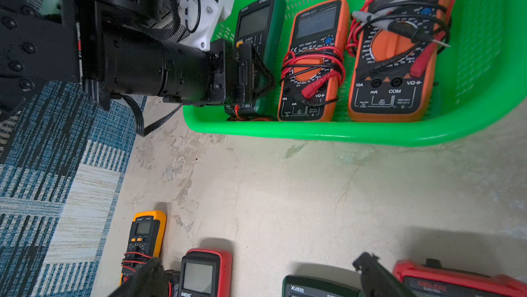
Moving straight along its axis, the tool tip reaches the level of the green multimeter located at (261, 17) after 13.2 in.
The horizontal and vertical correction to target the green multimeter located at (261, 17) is 0.1 in to the left and 5.0 in up.
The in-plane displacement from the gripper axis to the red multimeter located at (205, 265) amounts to 3.3 in to the left and 7.2 in down.
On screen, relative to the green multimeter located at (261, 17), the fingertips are lower.
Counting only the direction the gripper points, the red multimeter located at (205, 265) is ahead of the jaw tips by 5.5 in.
